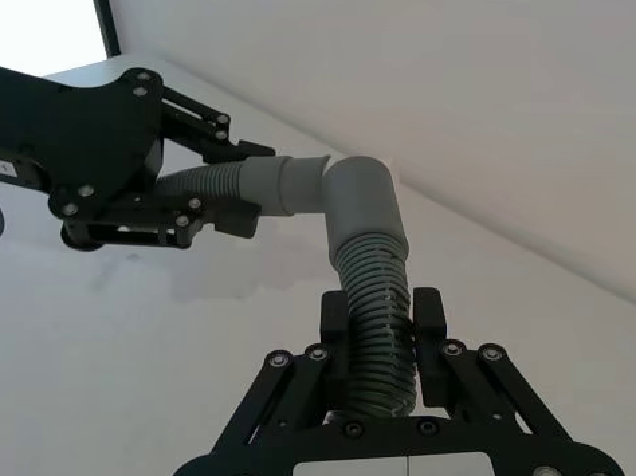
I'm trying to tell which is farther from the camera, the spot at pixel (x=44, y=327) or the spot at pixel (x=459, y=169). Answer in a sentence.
Of the spot at pixel (x=44, y=327) and the spot at pixel (x=459, y=169), the one sitting further away is the spot at pixel (x=459, y=169).
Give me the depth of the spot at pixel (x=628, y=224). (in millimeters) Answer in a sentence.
Relative to the camera, the spot at pixel (x=628, y=224) sits at a depth of 409 millimetres.
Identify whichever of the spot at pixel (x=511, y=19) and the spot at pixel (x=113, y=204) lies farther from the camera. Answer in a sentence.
Comparing the spot at pixel (x=113, y=204) and the spot at pixel (x=511, y=19), the more distant object is the spot at pixel (x=511, y=19).
